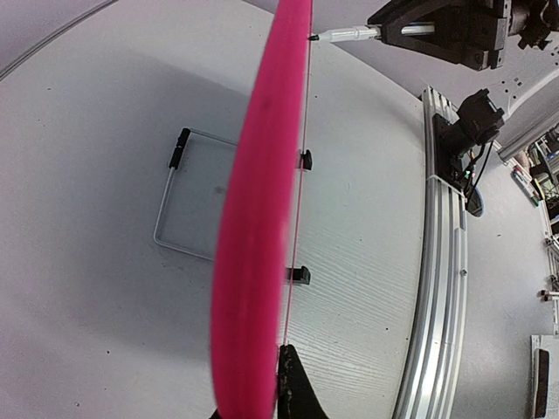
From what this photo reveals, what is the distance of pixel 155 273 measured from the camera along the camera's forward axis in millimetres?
277

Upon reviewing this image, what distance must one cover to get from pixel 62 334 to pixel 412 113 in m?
0.71

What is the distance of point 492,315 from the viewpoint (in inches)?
15.62

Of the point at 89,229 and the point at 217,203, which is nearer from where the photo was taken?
the point at 89,229

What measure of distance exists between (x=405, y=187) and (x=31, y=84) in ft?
2.02

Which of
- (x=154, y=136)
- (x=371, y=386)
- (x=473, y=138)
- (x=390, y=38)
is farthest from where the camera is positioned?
(x=473, y=138)

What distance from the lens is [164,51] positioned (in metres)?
0.42

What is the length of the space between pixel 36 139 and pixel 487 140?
28.05 inches

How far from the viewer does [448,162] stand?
52.1 cm

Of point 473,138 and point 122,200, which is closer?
point 122,200

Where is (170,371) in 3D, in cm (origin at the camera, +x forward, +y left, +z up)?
(23.9, 9.5, -15.8)

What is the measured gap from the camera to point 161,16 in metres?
0.46

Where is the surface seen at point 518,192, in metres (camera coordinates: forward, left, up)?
(0.630, -0.684, 0.032)

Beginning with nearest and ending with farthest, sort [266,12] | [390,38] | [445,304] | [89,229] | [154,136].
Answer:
[390,38]
[89,229]
[154,136]
[445,304]
[266,12]

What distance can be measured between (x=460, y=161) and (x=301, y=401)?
2.055ft

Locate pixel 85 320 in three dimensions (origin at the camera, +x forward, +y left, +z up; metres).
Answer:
(0.231, 0.179, -0.112)

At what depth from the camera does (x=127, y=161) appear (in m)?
0.32

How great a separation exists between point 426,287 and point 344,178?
0.20m

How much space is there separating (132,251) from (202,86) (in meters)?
0.26

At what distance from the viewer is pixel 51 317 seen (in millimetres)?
219

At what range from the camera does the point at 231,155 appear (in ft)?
1.21

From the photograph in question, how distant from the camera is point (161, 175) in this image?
0.33 metres

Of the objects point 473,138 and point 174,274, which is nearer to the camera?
point 174,274
